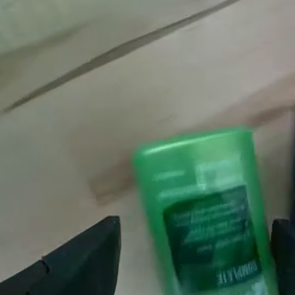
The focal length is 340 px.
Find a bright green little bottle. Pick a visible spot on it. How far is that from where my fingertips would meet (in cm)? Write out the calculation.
Where the fingertips would meet: at (197, 231), depth ≈ 11.0 cm
Bright green little bottle: at (207, 206), depth ≈ 10.0 cm
Forward = object depth - fingertip depth = 10.0 - 11.0 = -1.0 cm
Right of the fingertips ≈ 0.2 cm
Down from the fingertips ≈ -0.9 cm
Distance = √(forward² + right² + down²) = √((-1.0)² + 0.2² + (-0.9)²) = 1.4 cm
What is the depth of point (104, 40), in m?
0.118
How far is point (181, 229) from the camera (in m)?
0.101
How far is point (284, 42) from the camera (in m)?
0.126
